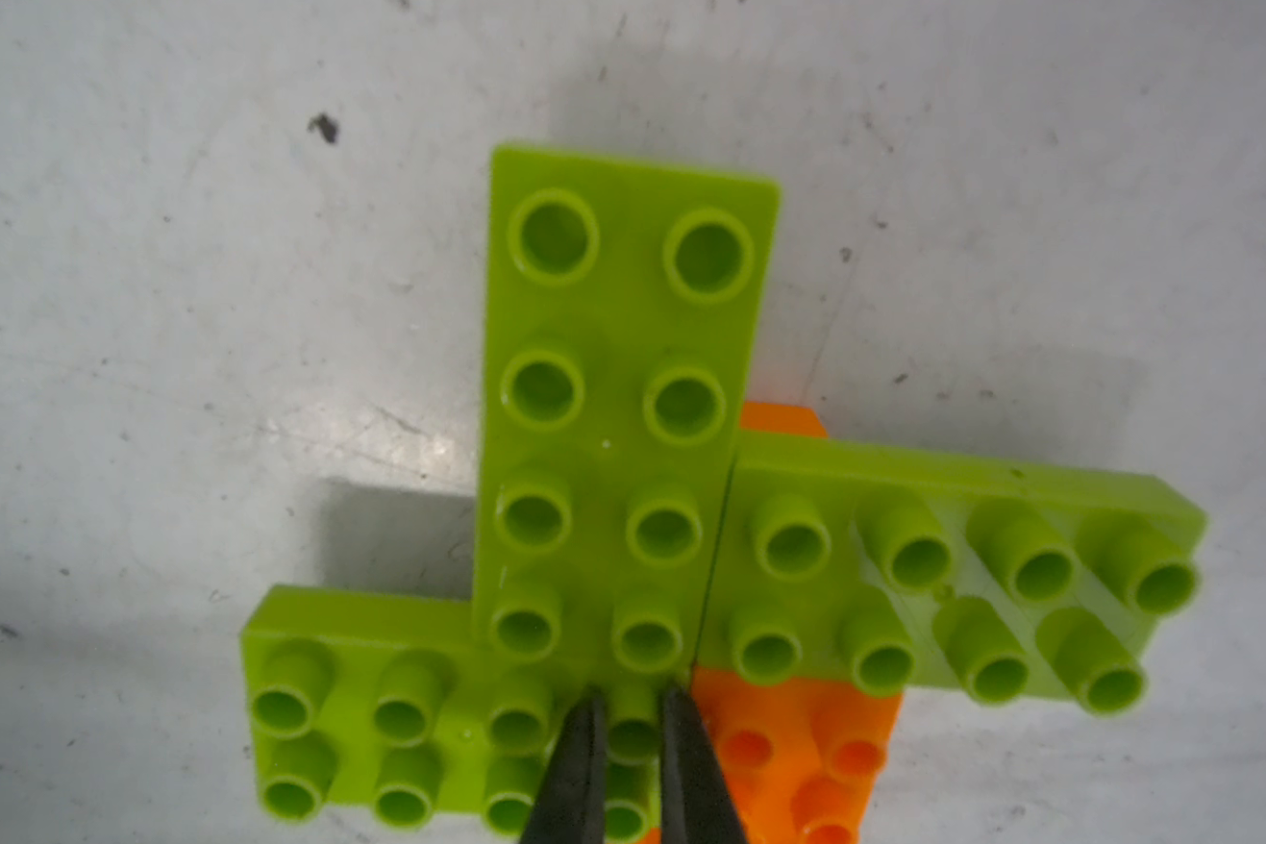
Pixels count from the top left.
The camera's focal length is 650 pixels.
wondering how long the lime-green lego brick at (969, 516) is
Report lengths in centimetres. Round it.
6 centimetres

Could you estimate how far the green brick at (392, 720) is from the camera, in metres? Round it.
0.09 metres

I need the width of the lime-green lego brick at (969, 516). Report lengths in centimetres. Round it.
3 centimetres

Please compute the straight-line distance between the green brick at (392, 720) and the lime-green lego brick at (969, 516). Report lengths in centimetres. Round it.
8 centimetres

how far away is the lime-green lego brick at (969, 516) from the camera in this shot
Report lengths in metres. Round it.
0.08 metres

